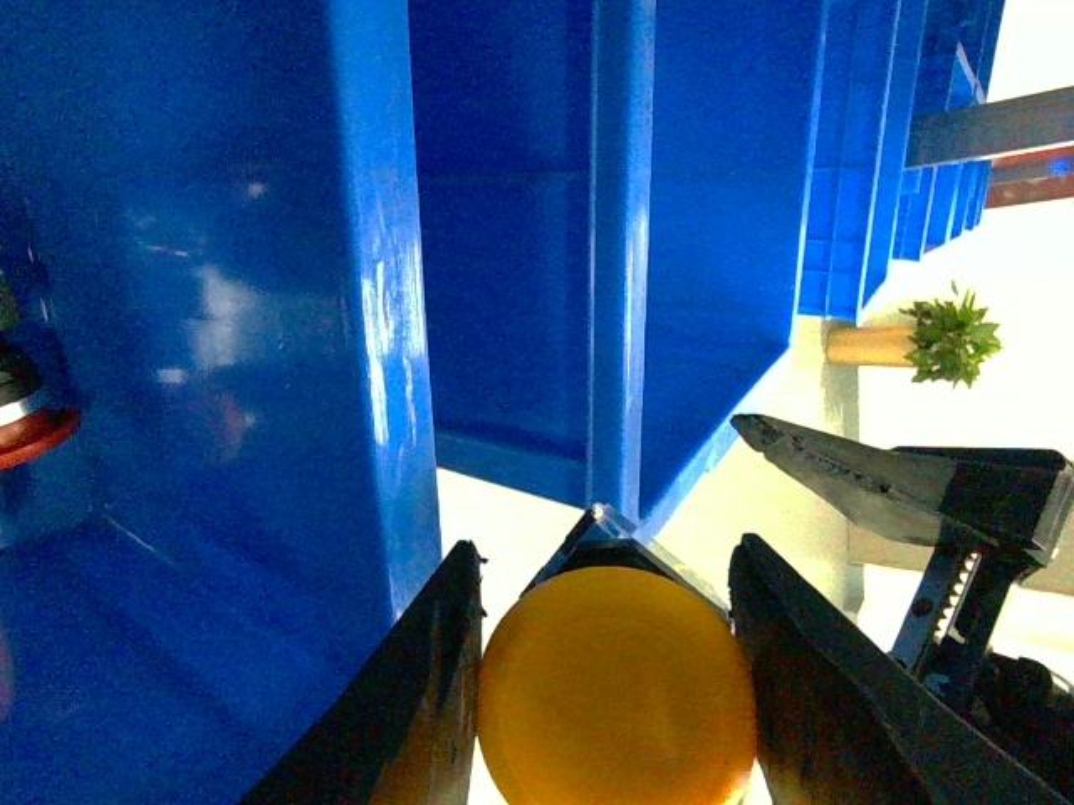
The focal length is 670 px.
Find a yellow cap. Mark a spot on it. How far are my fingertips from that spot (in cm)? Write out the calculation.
Where the fingertips would meet: pixel (594, 553), depth ≈ 10.2 cm
Yellow cap: pixel (613, 705), depth ≈ 8.1 cm
Forward = object depth − fingertip depth = 8.1 − 10.2 = -2.1 cm
Right of the fingertips ≈ 0.1 cm
Down from the fingertips ≈ 1.4 cm
Straight-line distance = √(forward² + right² + down²) = √((-2.1)² + 0.1² + 1.4²) = 2.5 cm
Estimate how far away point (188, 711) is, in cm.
17.5
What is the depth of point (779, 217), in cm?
49.4
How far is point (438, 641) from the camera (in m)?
0.078
